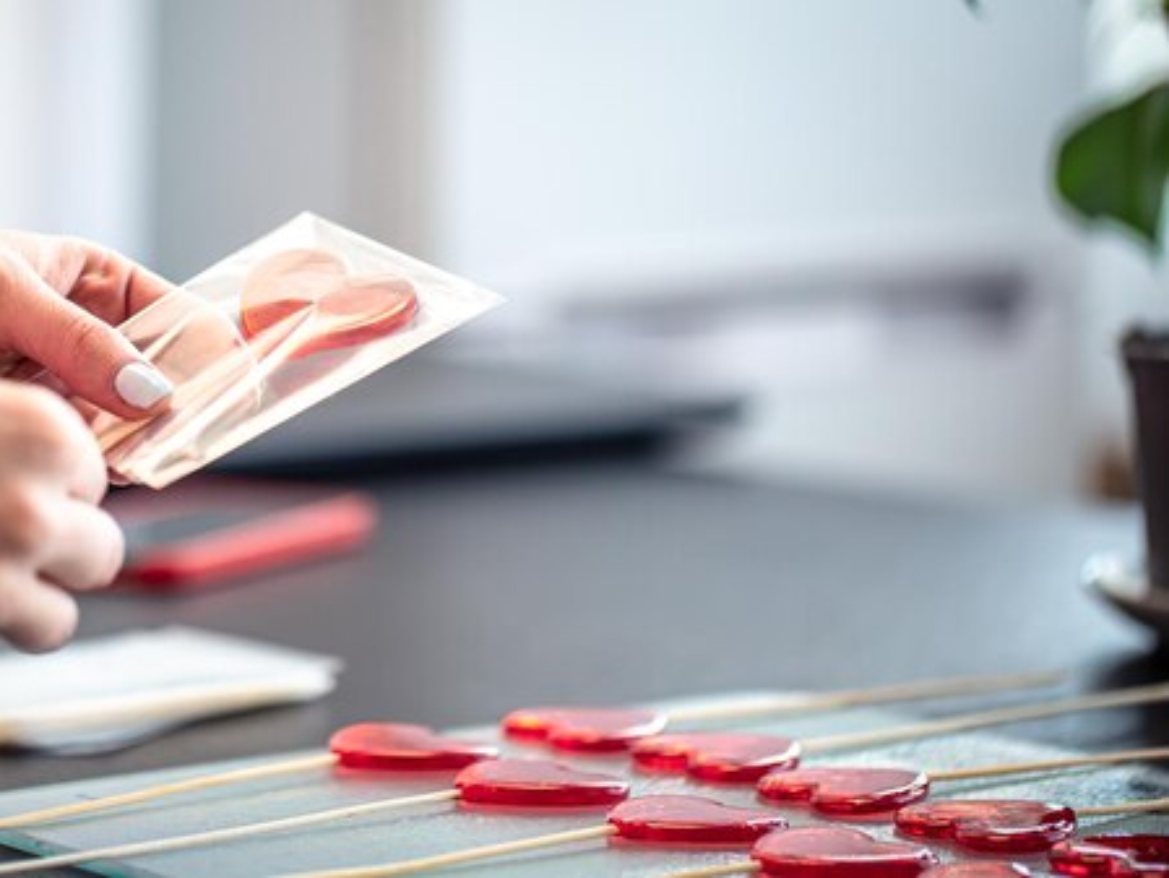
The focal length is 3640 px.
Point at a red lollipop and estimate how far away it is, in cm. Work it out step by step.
Position in the image: (719, 754)
Edge pixels: (633, 754), (800, 756)
Size in pixels = √((800 - 633)² + (756 - 754)²) = 167 px
Physical size ≈ 4.2 cm
Distance = focal length · physical size / size in pixels = 3640 · 4.2 / 167 = 91.5 cm
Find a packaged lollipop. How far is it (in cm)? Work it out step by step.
Position in the image: (277, 339)
Edge pixels: (95, 433), (433, 267)
Size in pixels = √((433 - 95)² + (433 - 267)²) = 377 px
Physical size ≈ 9.4 cm
Distance = focal length · physical size / size in pixels = 3640 · 9.4 / 377 = 90.8 cm
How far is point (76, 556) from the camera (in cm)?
79.3
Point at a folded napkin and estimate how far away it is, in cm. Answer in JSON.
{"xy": [89, 691], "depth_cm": 101.6}
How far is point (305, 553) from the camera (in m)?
1.271
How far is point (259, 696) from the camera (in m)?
1.019
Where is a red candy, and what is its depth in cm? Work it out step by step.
Position in the image: (990, 824)
Edge pixels: (894, 821), (1073, 827)
Size in pixels = √((1073 - 894)² + (827 - 821)²) = 179 px
Physical size ≈ 4.2 cm
Distance = focal length · physical size / size in pixels = 3640 · 4.2 / 179 = 85.4 cm
